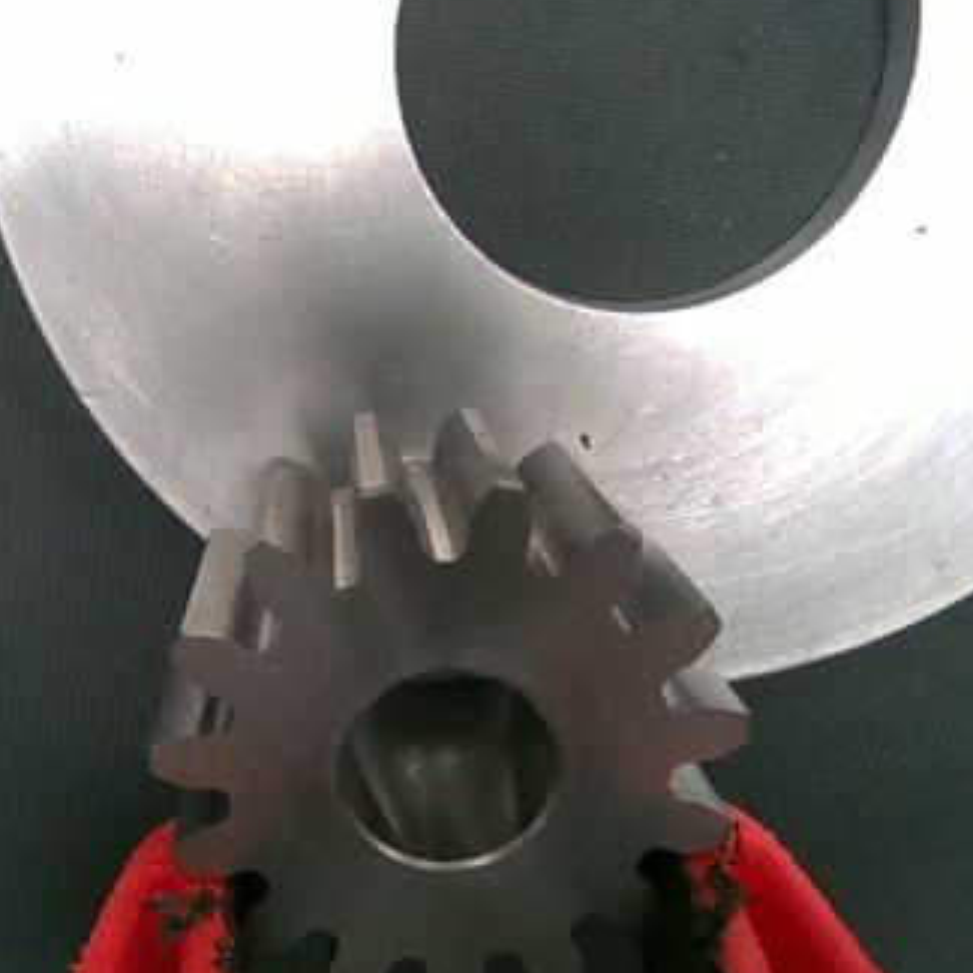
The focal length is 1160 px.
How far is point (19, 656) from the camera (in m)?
0.138
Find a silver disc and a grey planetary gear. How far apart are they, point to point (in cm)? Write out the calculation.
Silver disc: pixel (848, 436), depth: about 12.2 cm
Grey planetary gear: pixel (439, 722), depth: about 8.8 cm
Difference in the image plane: about 5.2 cm
Depth difference = 12.2 - 8.8 = 3.4 cm
Straight-line distance = sqrt(difference in the image plane^2 + depth difference^2) = sqrt(5.2^2 + 3.4^2) = 6.2 cm
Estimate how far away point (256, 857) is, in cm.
8.2
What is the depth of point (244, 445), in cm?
12.3
